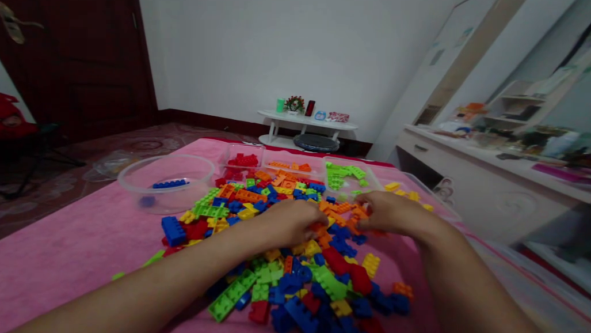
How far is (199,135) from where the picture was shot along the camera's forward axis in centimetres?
209.9

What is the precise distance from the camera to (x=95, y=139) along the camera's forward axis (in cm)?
168.6

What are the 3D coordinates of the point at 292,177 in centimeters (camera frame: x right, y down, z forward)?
(-0.8, 3.6, 46.3)

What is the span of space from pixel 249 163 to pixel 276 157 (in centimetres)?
13.6

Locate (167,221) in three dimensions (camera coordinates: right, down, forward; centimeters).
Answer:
(-20.3, 11.5, 28.4)

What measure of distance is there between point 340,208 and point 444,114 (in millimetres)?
1436

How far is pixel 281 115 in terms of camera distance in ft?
5.904

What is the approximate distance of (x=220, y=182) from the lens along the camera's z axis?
16.12 inches

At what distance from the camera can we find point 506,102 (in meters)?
1.110

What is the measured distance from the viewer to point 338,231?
358 mm

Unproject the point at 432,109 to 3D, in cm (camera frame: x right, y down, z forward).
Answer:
(97.9, -54.5, 126.7)

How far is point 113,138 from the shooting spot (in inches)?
69.74

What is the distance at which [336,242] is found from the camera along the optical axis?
319 millimetres

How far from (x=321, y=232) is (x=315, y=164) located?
343mm

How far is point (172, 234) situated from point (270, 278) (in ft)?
0.525

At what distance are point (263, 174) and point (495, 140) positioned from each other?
105.9cm

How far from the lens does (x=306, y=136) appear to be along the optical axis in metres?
1.285
